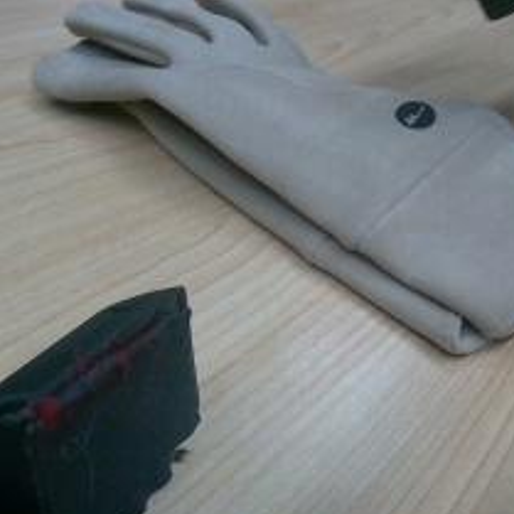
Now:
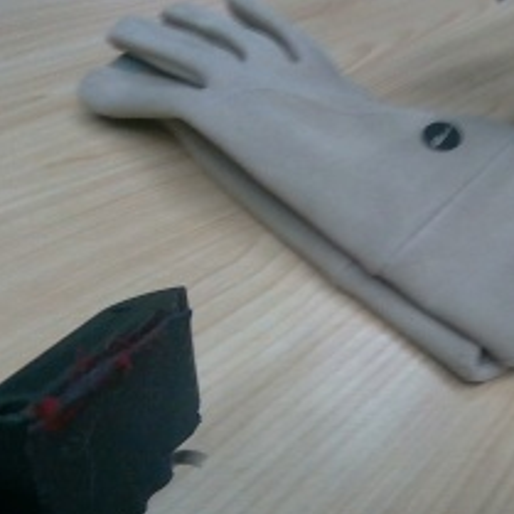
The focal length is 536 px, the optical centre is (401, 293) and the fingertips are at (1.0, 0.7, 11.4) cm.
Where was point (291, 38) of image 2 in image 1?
[259, 22]
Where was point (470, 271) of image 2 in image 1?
[450, 243]
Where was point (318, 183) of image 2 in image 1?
[291, 157]
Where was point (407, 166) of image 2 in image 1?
[381, 142]
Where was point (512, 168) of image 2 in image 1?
[488, 146]
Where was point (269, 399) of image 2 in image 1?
[240, 376]
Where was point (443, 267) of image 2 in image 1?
[422, 240]
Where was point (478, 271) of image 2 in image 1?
[457, 243]
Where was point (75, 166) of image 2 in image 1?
[28, 148]
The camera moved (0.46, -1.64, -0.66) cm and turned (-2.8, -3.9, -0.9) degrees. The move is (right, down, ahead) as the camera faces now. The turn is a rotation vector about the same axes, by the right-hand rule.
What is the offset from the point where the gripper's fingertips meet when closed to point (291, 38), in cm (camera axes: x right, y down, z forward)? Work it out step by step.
Same point in image 1: (259, 22)
Lens distortion: small
Without the rotation = (259, 22) rotated by (2.8, 3.9, 0.9) degrees = (299, -9)
Disparity in y = -9 - 38 = -47 px
Pixels from centre = -9 - 293 = -302 px
Depth = (focal length * move down - pixels from centre * move ahead) / disparity = (536 * (-1.64) - (-302) * (-0.66)) / (-47) = (-879.04 - 199.32) / (-47) = -1078.36 / (-47) = 22.9 cm
Right of the camera = (x - centre x) * depth / focal length = (291 - 401) * 22.9 / 536 = -4.7 cm
Down from the camera = (y - centre y) * depth / focal length = (38 - 293) * 22.9 / 536 = -10.9 cm
Offset = (right, down, depth) - fingertips = (-4.7, -10.9, 22.9) - (1.0, 0.7, 11.4) = (-5.7, -11.6, 11.5) cm
Between the fingers? no
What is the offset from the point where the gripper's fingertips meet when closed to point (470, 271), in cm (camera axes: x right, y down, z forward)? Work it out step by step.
Same point in image 1: (450, 243)
Lens distortion: small
Without the rotation = (450, 243) rotated by (2.8, 3.9, 0.9) degrees = (488, 217)
Disparity in y = 217 - 271 = -54 px
Pixels from centre = 217 - 293 = -76 px
Depth = (focal length * move down - pixels from centre * move ahead) / disparity = (536 * (-1.64) - (-76) * (-0.66)) / (-54) = (-879.04 - 50.16) / (-54) = -929.2 / (-54) = 17.2 cm
Right of the camera = (x - centre x) * depth / focal length = (470 - 401) * 17.2 / 536 = 2.2 cm
Down from the camera = (y - centre y) * depth / focal length = (271 - 293) * 17.2 / 536 = -0.7 cm
Offset = (right, down, depth) - fingertips = (2.2, -0.7, 17.2) - (1.0, 0.7, 11.4) = (1.2, -1.4, 5.8) cm
Between the fingers? no
